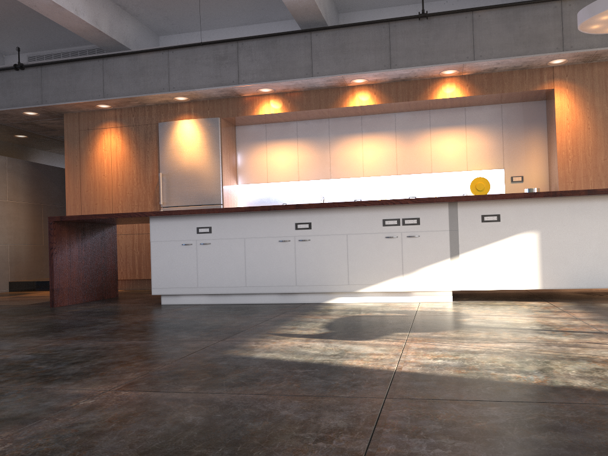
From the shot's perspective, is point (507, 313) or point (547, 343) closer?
point (547, 343)

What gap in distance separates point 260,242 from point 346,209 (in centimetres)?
92

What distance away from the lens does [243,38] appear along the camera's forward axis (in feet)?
23.1

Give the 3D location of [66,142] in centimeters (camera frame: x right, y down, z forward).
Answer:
(-362, -130, 835)

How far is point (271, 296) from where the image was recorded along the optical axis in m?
5.33

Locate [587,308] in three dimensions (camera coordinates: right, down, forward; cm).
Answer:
(219, 62, 403)

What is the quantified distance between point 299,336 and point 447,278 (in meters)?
2.07

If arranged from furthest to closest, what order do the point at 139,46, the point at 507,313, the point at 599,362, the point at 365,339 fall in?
the point at 139,46
the point at 507,313
the point at 365,339
the point at 599,362

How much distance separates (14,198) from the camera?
8.81 meters

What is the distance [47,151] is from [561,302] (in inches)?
351

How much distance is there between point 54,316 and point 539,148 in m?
6.17

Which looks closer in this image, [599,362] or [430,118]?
[599,362]

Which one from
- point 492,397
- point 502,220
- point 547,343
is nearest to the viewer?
point 492,397

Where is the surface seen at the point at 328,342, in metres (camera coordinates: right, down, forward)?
(0.14, 0.65, 3.02)

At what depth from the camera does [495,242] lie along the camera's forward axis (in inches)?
187

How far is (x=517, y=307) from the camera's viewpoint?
431cm

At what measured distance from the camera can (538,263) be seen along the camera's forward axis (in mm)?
4652

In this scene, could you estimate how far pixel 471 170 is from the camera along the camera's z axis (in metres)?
7.37

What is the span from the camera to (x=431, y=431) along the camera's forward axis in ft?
4.99

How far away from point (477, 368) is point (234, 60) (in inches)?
233

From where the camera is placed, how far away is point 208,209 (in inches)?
210

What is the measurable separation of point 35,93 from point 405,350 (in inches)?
286

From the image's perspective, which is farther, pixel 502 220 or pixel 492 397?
pixel 502 220
